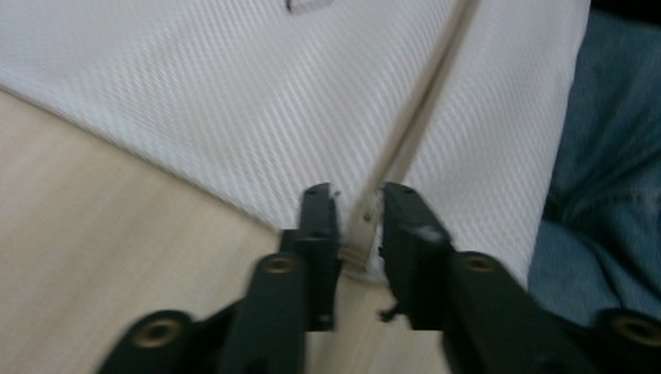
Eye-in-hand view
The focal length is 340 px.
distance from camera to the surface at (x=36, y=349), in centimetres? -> 11.4 cm
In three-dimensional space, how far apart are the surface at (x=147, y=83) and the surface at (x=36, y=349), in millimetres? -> 122 mm
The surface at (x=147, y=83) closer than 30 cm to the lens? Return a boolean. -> true
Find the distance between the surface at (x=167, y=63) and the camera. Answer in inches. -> 7.0 in
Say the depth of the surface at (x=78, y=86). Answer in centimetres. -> 16.5 cm
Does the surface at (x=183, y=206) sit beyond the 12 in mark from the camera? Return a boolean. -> false
